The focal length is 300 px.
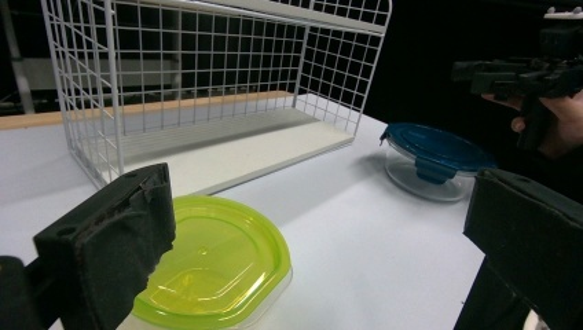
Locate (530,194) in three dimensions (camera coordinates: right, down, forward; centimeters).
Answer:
(5.7, 0.7, 7.1)

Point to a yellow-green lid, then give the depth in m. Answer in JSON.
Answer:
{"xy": [212, 268], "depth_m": 0.173}

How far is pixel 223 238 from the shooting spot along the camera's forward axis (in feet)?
0.642

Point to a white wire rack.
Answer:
[206,83]

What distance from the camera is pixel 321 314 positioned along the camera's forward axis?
22.8 centimetres

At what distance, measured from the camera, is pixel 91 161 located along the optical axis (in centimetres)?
31.9

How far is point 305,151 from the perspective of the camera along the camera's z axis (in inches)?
17.57

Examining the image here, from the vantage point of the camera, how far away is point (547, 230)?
0.213ft

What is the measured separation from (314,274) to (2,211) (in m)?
0.276

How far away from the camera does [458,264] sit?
30.7 cm

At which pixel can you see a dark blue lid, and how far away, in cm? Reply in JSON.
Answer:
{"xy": [433, 156], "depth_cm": 38.7}

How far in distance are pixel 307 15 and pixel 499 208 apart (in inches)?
11.91

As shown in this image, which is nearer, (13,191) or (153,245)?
(153,245)

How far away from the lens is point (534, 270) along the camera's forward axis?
68 millimetres

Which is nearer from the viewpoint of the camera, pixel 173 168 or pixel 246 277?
pixel 246 277

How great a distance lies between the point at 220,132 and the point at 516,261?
417mm

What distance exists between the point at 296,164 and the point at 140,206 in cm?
36.2

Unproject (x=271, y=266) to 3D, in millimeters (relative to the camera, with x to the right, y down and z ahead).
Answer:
(-12, 61, 180)

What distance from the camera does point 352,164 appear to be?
46.9cm
